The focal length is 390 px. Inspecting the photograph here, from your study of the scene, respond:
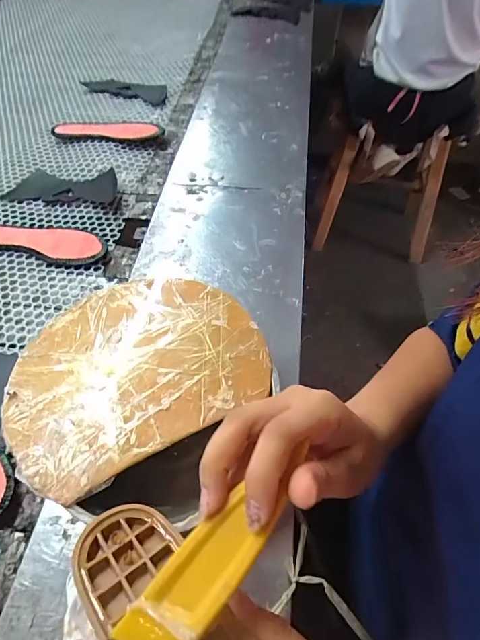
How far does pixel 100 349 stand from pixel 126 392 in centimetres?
5.8

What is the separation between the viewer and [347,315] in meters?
1.396

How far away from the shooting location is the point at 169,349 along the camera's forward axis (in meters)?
0.385

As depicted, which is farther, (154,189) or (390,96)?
(390,96)

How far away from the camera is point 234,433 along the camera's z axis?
0.690 feet

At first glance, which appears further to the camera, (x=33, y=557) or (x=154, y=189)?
(x=154, y=189)

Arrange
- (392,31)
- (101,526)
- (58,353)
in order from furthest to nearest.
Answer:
(392,31)
(58,353)
(101,526)

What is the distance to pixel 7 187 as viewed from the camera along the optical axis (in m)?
0.703

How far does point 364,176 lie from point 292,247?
0.975m

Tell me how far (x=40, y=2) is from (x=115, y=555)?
6.331 ft

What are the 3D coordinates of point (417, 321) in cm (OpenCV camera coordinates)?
(64.9, 0.3, 143.4)

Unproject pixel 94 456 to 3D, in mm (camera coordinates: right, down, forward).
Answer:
(-123, 114, 327)

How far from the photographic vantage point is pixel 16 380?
369 mm

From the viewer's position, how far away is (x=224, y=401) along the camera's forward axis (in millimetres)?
353

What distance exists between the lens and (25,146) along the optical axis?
777 mm

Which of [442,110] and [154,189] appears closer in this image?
[154,189]

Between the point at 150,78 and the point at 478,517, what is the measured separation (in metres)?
1.081

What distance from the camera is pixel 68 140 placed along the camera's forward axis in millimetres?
783

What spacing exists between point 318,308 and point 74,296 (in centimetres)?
98.9

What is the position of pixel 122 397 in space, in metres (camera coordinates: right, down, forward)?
(-0.107, 0.071, 0.355)

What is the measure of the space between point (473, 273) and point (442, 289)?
0.124 meters

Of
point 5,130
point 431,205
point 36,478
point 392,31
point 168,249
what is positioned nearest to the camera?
point 36,478

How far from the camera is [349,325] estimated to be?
138.3 centimetres
